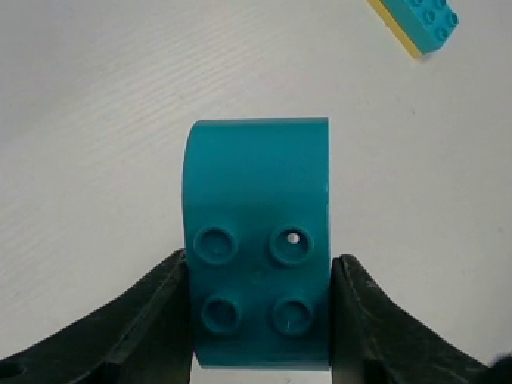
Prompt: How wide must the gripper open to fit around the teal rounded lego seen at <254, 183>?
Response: ~3.1 cm

